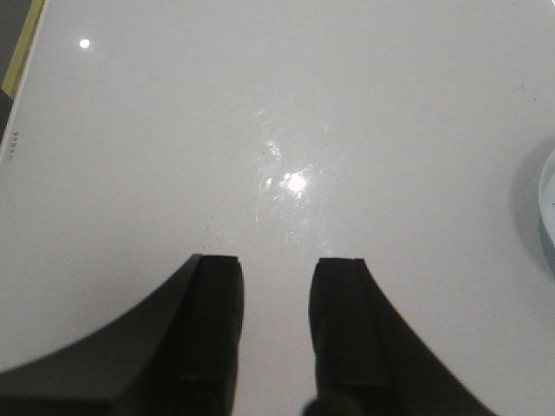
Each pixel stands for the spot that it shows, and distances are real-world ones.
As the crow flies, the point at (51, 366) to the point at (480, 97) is 47 cm.
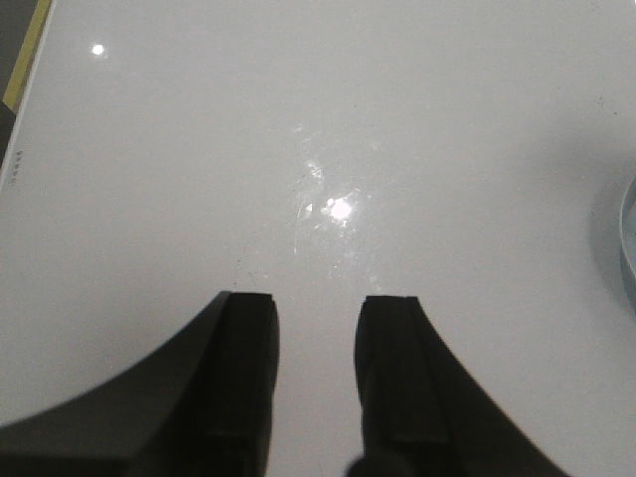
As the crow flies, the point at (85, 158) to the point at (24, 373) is 22 cm.
